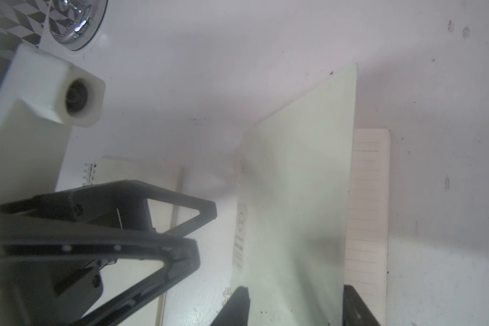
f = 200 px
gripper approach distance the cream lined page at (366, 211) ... 75 mm.
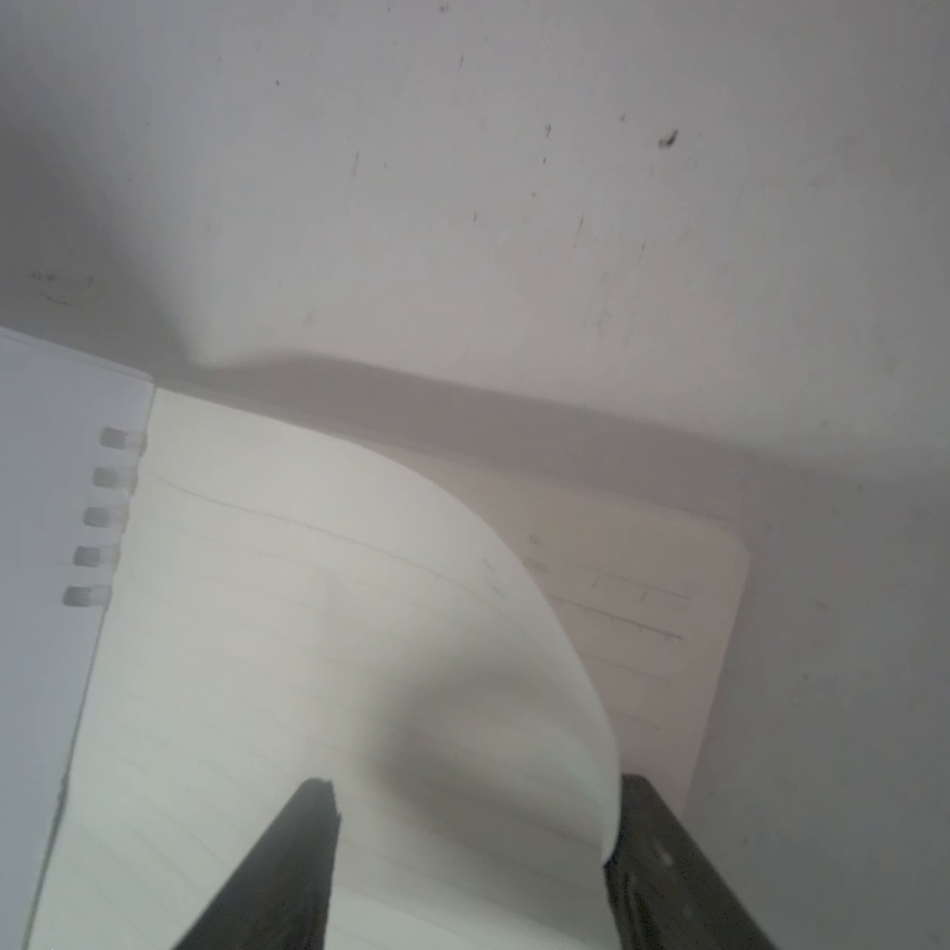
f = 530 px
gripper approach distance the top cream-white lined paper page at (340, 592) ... 31 mm.
